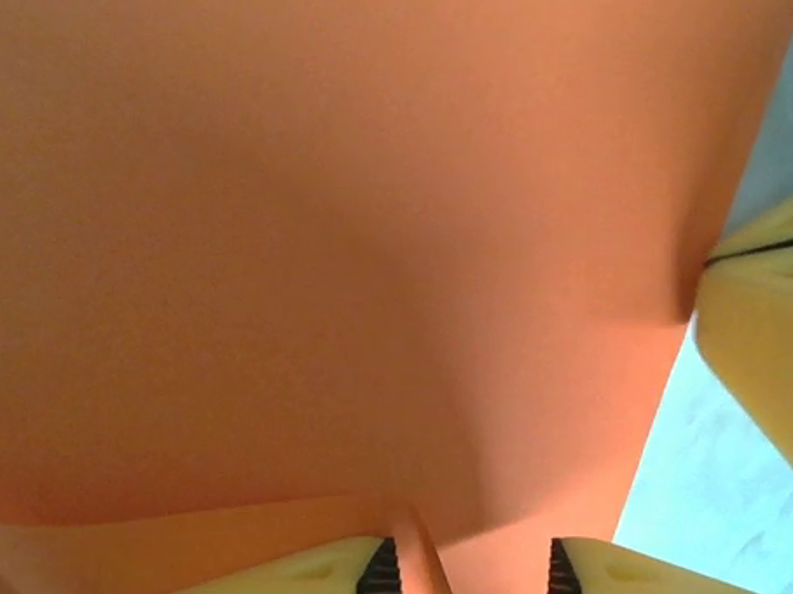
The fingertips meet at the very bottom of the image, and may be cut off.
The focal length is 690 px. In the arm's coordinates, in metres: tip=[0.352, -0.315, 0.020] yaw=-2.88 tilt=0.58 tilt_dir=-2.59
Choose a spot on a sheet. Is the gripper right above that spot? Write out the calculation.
Sheet: at (355, 208)
Spot straight below the gripper: (449, 546)
Gap right in the picture ≈ -0.013 m
Gap up in the picture ≈ 0.050 m
Picture right, in the arm's axes = (cos(yaw), sin(yaw)) = (cos(-2.88), sin(-2.88)) = (-0.966, -0.259)
Picture up, in the arm's axes = (-sin(yaw), cos(yaw)) = (0.259, -0.966)
Move = gap right × picture right + gap up × picture up = -0.013 × (-0.966, -0.259) + 0.050 × (0.259, -0.966) = (0.026, -0.045) m
Target = tip + move = (0.352, -0.315) + (0.026, -0.045) = (0.378, -0.360) m
Length of the move = √(0.026² + (-0.045)²) = 0.052 m
Lined up (within 0.02 m)? 0.052 ≥ 0.02, so no
